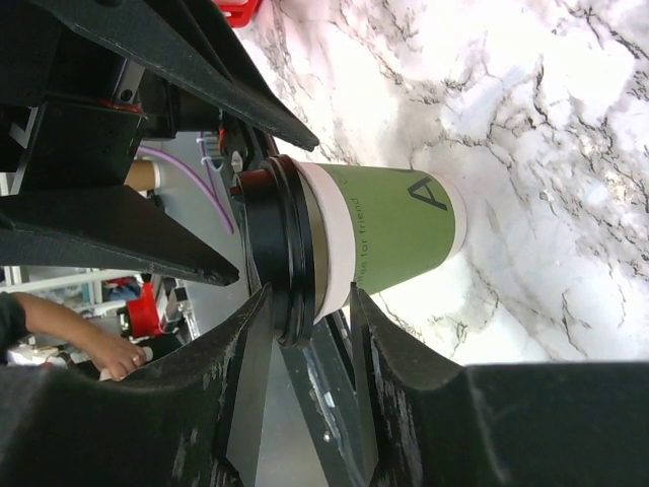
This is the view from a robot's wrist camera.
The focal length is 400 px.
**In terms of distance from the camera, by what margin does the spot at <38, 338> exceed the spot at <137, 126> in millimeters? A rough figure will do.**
818 millimetres

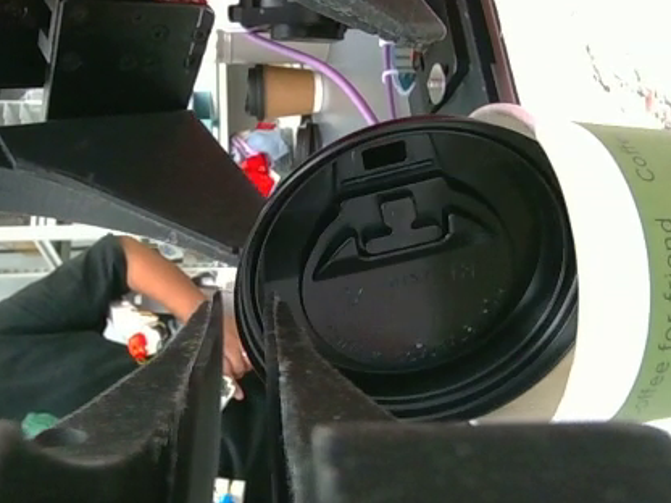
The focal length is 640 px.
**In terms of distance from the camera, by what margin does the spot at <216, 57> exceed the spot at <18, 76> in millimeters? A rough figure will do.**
669 millimetres

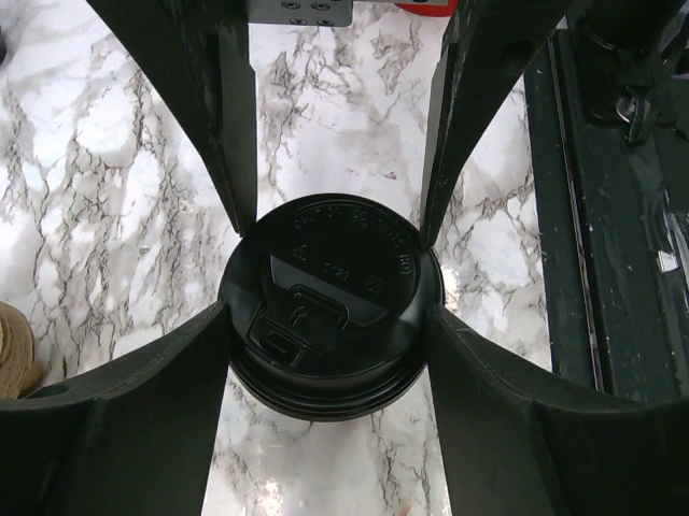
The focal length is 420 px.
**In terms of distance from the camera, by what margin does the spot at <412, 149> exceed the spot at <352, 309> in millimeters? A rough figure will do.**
182 millimetres

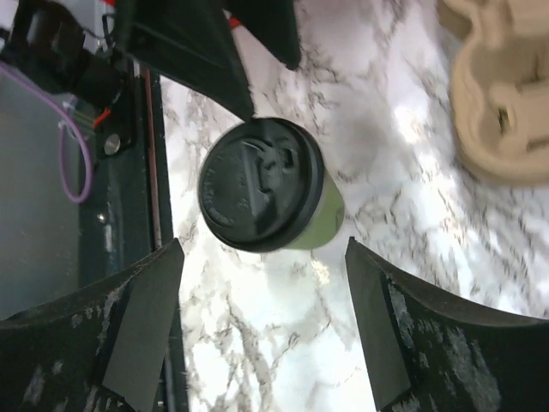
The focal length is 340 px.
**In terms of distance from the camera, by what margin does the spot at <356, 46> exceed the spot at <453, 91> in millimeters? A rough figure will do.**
118 millimetres

